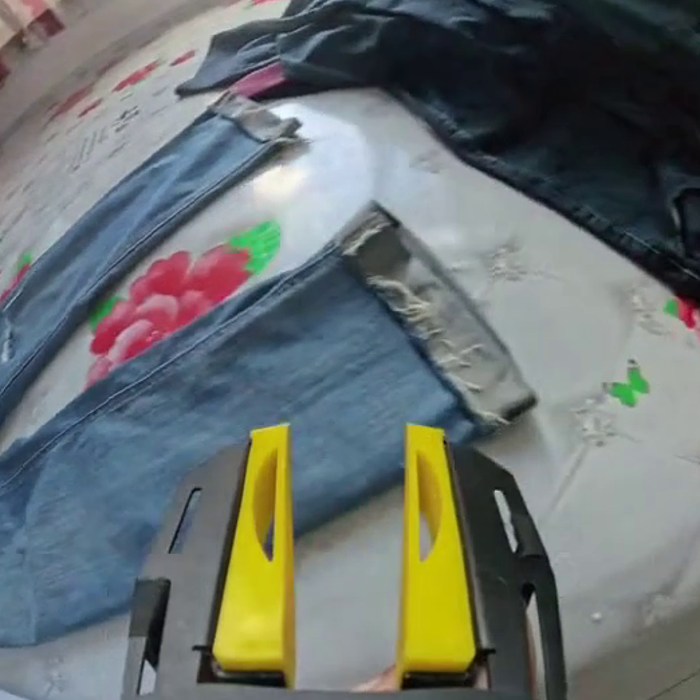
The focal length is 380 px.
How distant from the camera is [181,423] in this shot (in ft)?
0.825

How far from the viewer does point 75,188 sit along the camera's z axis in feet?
1.704

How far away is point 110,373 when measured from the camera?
0.915 ft

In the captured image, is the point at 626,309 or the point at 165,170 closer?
the point at 626,309

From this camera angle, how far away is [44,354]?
32.7 cm

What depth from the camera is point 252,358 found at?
261 millimetres

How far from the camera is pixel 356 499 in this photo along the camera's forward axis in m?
0.203

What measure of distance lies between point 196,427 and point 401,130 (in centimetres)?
34.5

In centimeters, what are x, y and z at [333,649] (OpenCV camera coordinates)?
(-0.8, 16.7, 16.8)

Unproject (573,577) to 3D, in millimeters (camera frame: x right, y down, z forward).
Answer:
(129, 118, 164)

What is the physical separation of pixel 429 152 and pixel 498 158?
64 mm

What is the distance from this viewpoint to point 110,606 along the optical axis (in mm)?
186

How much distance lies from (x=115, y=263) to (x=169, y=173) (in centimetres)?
14.8

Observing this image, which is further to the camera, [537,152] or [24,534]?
[537,152]

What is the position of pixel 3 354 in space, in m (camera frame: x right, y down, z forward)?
(-0.419, -0.021, 0.347)

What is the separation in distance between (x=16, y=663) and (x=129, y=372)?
1.018 feet

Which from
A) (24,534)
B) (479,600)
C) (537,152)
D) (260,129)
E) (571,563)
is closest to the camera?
(479,600)

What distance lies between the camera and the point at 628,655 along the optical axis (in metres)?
0.133

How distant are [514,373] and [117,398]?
0.958ft

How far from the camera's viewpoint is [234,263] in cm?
31.9

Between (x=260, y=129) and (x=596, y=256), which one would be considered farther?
(x=260, y=129)

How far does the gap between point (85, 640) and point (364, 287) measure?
0.344 m

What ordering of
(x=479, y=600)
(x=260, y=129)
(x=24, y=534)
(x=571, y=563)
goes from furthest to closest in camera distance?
(x=260, y=129) → (x=24, y=534) → (x=571, y=563) → (x=479, y=600)
